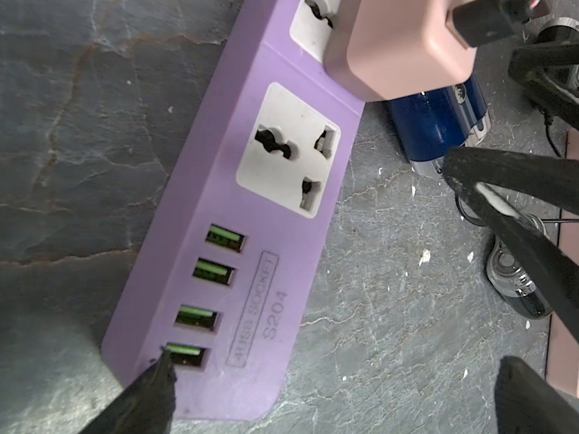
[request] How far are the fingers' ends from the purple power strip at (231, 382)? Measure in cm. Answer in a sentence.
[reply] From the fingertips, the distance to the purple power strip comes to 3.8 cm.
